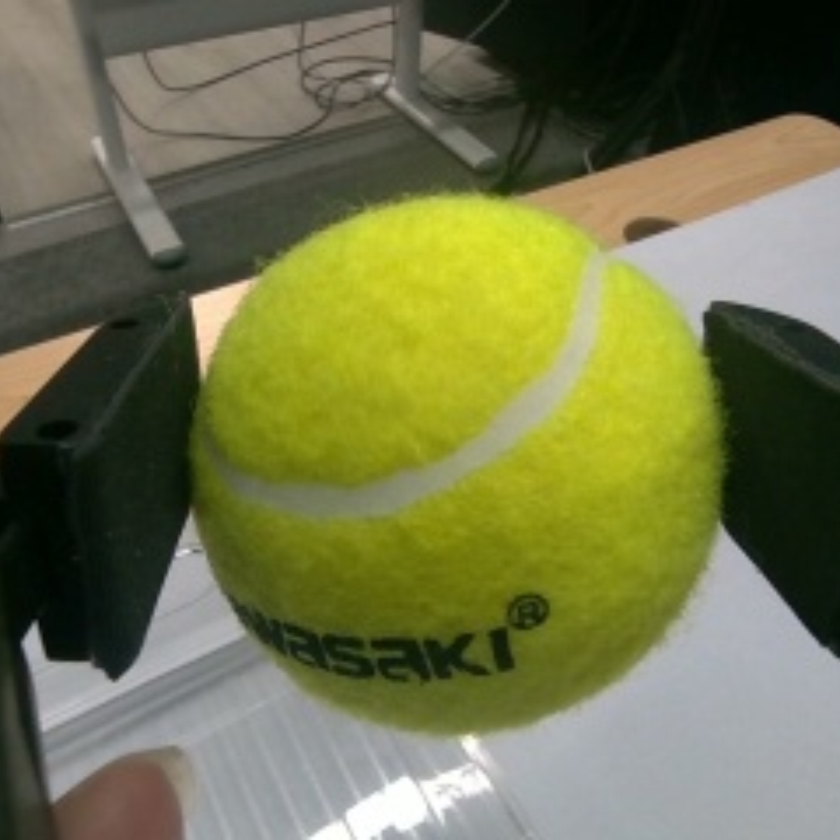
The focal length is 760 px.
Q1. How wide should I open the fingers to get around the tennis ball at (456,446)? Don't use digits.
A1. Five centimetres

